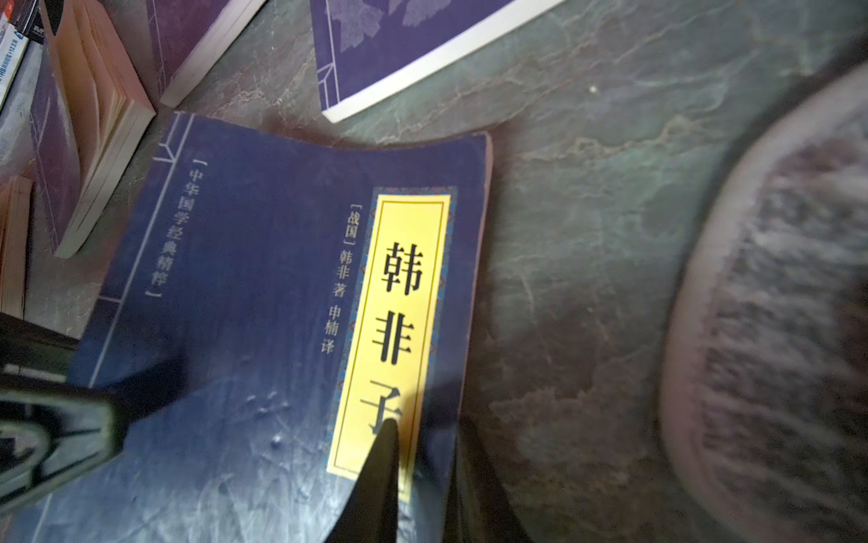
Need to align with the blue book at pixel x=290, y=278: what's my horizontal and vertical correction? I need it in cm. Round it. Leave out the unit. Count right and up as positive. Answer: [-5, 3]
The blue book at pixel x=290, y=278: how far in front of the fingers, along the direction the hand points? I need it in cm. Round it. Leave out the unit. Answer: 4
